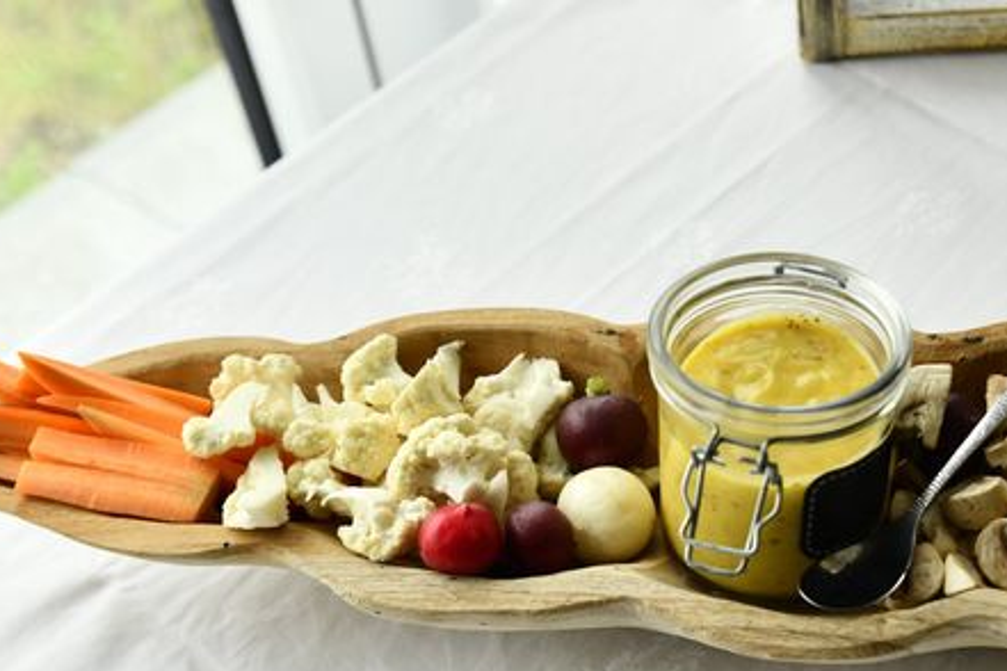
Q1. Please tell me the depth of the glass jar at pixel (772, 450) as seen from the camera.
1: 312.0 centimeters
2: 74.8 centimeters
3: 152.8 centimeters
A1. 2

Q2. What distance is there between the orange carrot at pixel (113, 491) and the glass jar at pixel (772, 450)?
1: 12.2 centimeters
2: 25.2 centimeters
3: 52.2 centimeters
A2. 2

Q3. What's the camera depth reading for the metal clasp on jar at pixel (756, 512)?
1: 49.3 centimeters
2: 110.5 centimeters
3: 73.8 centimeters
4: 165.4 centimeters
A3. 3

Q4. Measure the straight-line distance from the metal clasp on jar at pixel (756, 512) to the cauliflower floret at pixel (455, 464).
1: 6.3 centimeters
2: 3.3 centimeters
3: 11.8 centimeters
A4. 3

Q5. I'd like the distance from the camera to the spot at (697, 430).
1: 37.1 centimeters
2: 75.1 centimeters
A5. 2

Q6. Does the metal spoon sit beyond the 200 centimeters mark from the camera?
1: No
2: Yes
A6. 1

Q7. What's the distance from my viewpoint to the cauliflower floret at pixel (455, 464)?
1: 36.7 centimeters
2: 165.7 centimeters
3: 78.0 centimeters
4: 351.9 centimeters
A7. 3

